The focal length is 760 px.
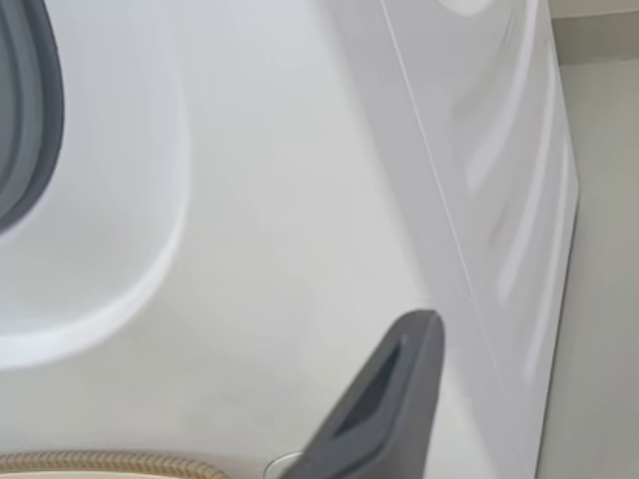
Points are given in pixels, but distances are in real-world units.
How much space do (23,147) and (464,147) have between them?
0.627 ft

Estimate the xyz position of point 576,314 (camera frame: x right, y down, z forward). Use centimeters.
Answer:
(19.9, 6.2, 58.4)

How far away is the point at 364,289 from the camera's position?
337mm

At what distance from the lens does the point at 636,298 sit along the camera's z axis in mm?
571

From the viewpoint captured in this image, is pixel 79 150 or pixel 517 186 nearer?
pixel 79 150

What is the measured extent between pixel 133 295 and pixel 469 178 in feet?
0.544

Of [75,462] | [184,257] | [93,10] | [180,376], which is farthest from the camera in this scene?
[75,462]

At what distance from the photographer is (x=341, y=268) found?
33.2 cm

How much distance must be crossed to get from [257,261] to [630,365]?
0.319 meters

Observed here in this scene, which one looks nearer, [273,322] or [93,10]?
[93,10]

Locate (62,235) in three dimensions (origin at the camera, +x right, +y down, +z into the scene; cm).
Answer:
(-11.4, -0.2, 40.8)

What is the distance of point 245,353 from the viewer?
395 millimetres

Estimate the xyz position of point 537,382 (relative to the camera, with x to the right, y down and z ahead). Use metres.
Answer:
(0.144, 0.098, 0.503)

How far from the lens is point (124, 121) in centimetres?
34.2

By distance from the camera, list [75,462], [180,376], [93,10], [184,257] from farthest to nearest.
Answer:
[75,462] → [180,376] → [184,257] → [93,10]

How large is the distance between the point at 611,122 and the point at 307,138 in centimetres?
56.1

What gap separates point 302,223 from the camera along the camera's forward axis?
322 millimetres

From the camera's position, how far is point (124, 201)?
1.220 ft

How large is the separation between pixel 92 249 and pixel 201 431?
0.120 meters

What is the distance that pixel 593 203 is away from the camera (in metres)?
0.674

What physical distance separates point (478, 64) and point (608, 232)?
304mm

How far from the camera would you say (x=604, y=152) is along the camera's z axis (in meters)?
0.724

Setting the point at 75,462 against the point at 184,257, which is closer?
the point at 184,257
